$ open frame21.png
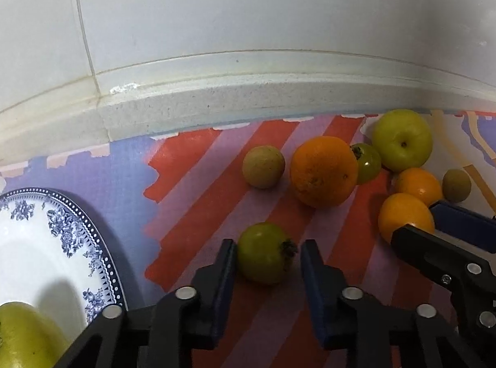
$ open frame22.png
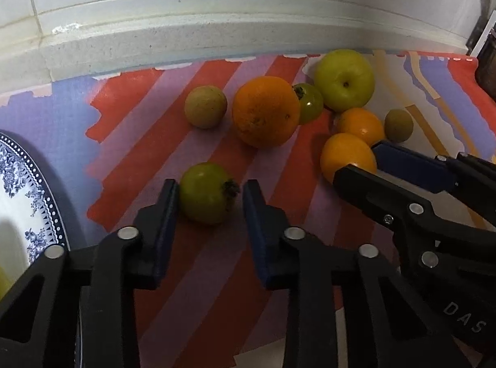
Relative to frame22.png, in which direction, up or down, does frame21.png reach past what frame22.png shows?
up

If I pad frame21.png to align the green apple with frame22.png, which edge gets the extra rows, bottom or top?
bottom

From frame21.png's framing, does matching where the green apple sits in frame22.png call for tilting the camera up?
no

